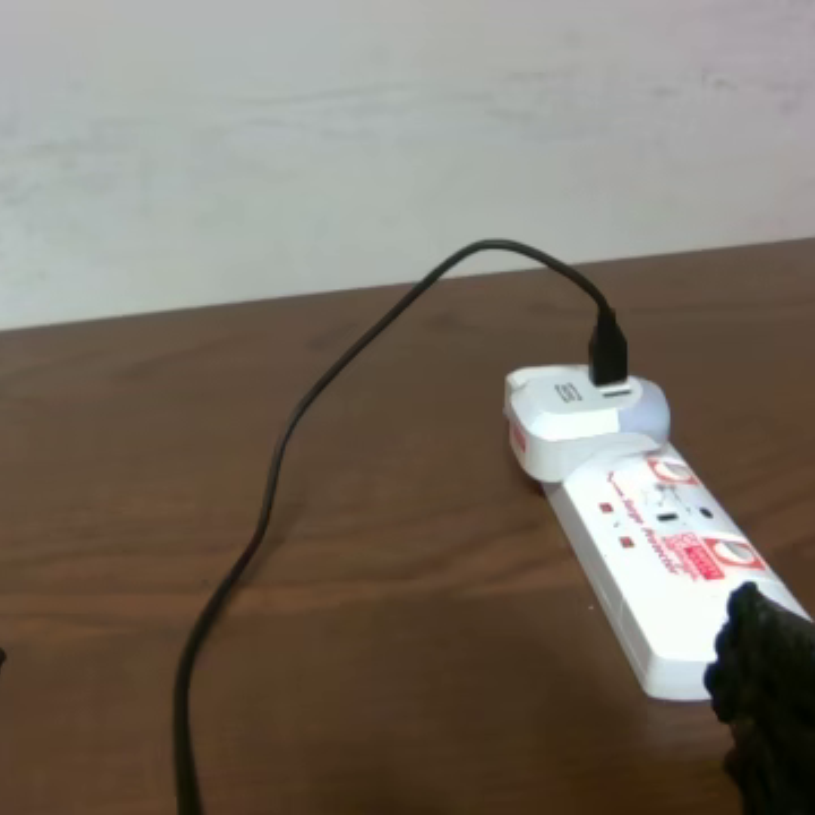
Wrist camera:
<question>does the white adapter at (668, 555) fall within 100 millimetres of gripper tips
Answer yes or no.</question>
<answer>no</answer>
